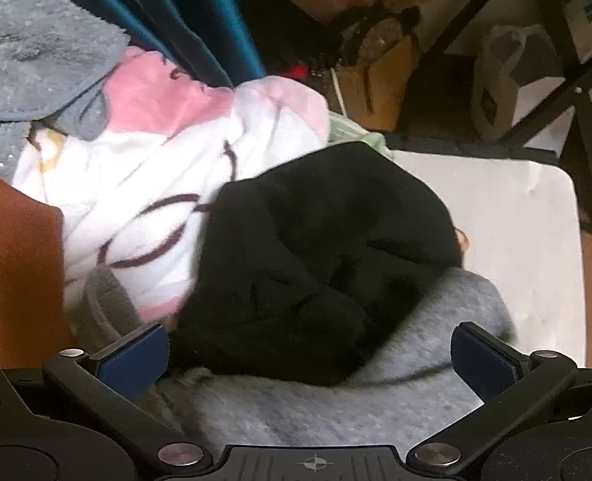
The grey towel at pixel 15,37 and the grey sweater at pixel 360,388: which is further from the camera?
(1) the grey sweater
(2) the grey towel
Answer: 2
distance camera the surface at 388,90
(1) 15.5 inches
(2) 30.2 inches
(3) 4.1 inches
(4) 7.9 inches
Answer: 2
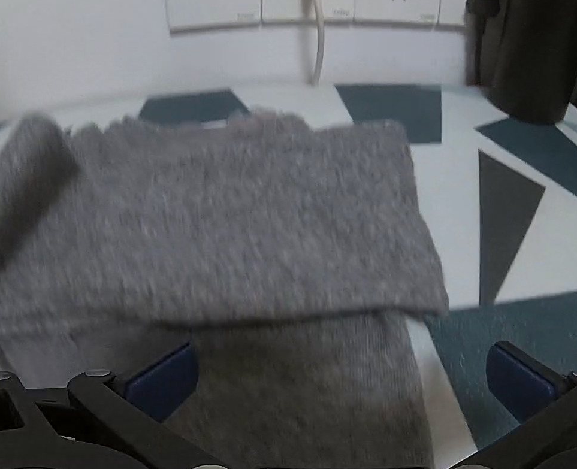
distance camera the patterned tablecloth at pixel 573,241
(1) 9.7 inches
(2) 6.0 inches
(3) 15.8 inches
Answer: 1
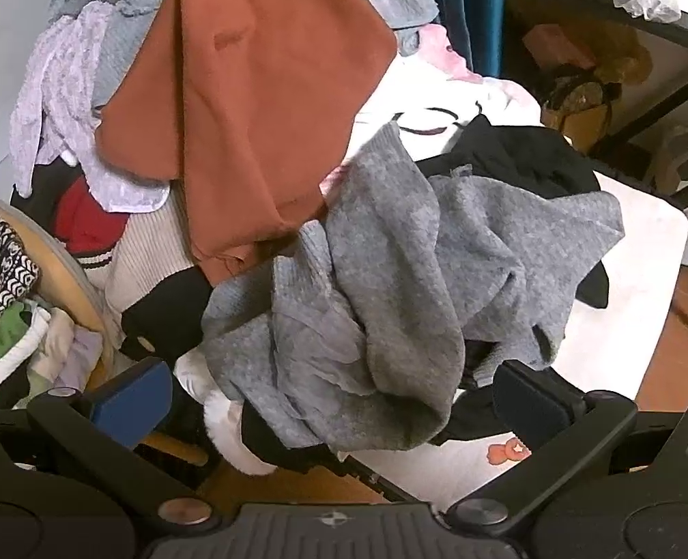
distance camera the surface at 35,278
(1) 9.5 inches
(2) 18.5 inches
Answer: 2
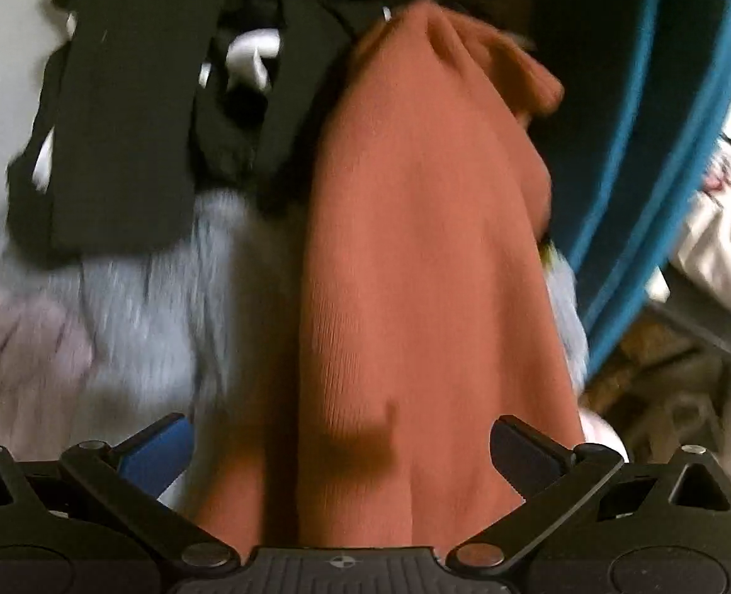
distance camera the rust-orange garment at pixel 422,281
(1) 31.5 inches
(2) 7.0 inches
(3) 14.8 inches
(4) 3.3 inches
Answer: 2
